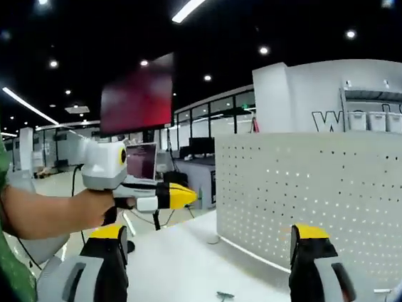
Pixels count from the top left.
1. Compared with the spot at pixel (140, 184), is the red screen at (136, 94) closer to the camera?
No
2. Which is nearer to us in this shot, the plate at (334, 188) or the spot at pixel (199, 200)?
plate at (334, 188)
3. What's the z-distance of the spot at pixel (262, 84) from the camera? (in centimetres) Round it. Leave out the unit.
252
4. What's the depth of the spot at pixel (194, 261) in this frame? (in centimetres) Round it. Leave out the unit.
36
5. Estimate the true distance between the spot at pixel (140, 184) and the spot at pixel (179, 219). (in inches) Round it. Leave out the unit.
83
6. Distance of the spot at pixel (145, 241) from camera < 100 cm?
Yes
